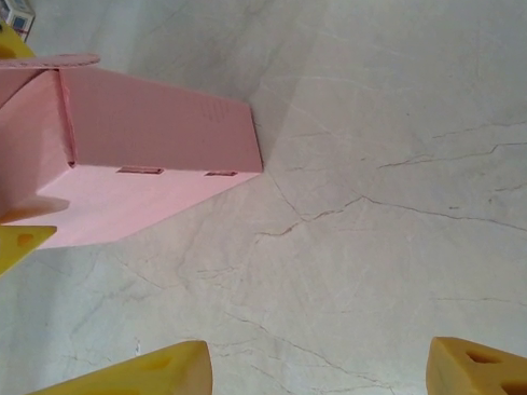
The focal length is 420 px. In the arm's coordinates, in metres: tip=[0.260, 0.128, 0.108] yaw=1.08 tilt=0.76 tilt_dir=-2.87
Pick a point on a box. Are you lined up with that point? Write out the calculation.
Box: pixel (143, 148)
Where the gripper would land, going straight down: (447, 299)
Gap right in the picture ~ -0.100 m
Gap up in the picture ~ 0.064 m
Picture right, in the arm's axes = (cos(yaw), sin(yaw)) = (cos(1.08), sin(1.08)) = (0.471, 0.882)
Picture up, in the arm's axes = (-sin(yaw), cos(yaw)) = (-0.882, 0.471)
Move = gap right * picture right + gap up * picture up = -0.100 * (0.471, 0.882) + 0.064 * (-0.882, 0.471) = (-0.104, -0.058) m
Target = tip + move = (0.260, 0.128) + (-0.104, -0.058) = (0.156, 0.070) m
Distance to move = sqrt((-0.104)**2 + (-0.058)**2) = 0.119 m
Lined up (within 0.02 m)? 0.119 >= 0.02, so no
